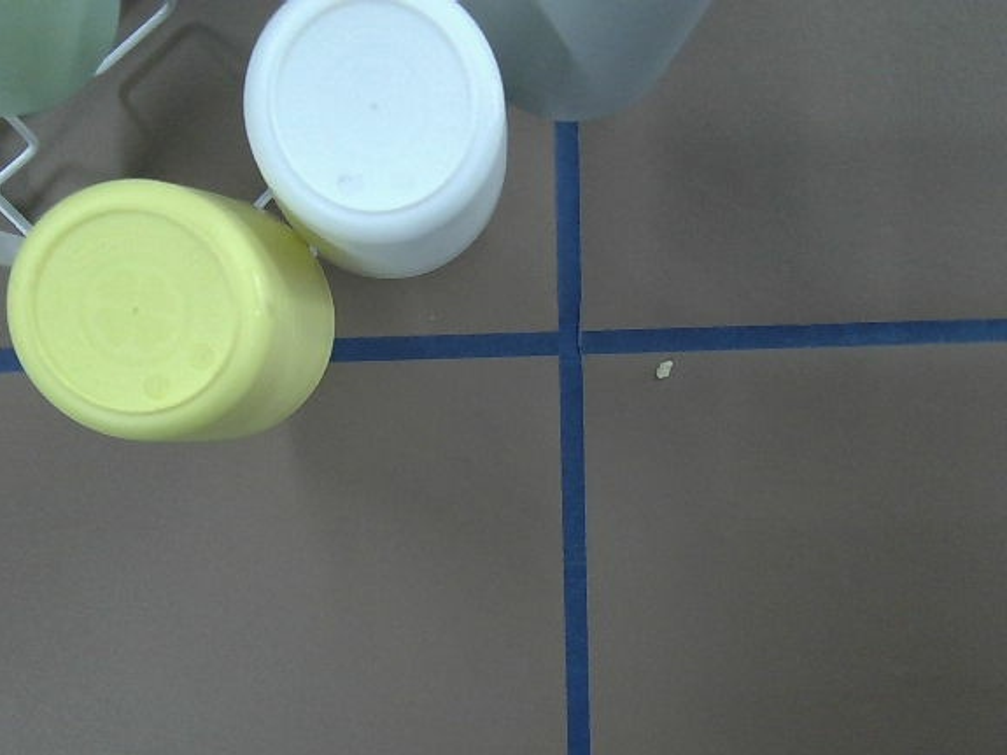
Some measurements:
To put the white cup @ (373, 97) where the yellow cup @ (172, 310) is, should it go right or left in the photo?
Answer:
left
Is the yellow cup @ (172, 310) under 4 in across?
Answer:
Yes.
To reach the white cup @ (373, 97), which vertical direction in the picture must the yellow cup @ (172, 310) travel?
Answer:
up
